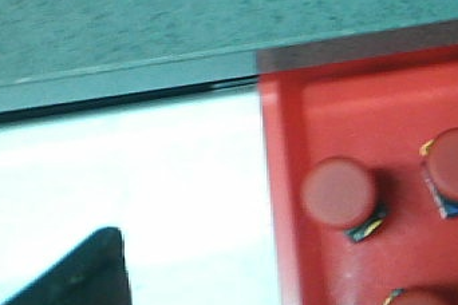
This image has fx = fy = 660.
Input: Which way, and how far, should the hand shift sideways to be centered on the red button located at (340,189) (inches)?
Output: Right 0.3 inches.
